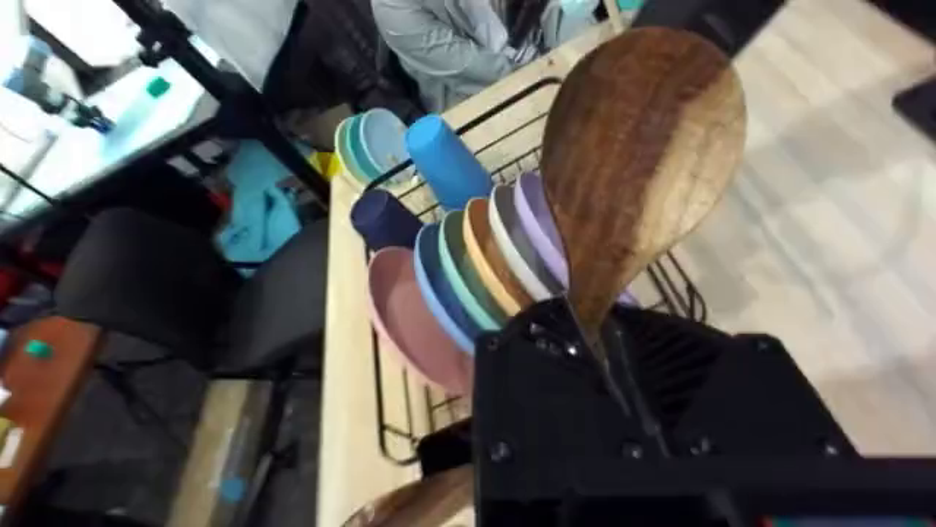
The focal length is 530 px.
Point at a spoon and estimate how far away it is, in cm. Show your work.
Position in the image: (636, 163)
Edges: (558, 231), (720, 52)
Apparent size = sqrt((720 - 558)**2 + (231 - 52)**2) = 241 px
Actual size ~ 8.0 cm
Distance from the camera = focal length * actual size / apparent size = 530 * 8.0 / 241 = 17.6 cm
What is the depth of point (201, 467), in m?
1.874
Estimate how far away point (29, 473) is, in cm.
114.8
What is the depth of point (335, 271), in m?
0.817
